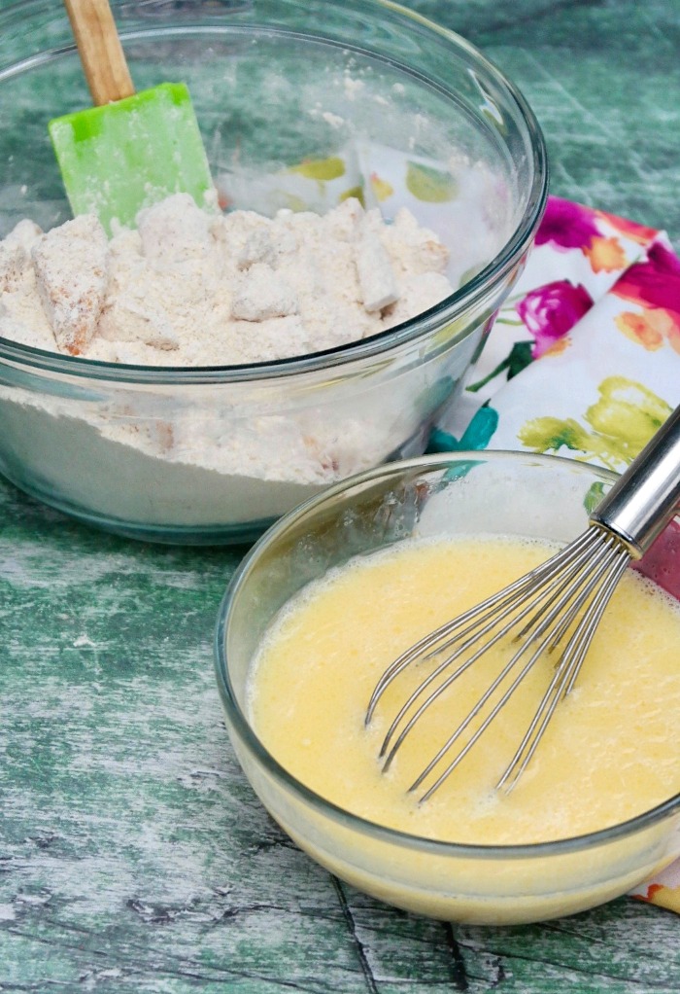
A gripper closing on the spatula head needs an opening of about 0.06 m.
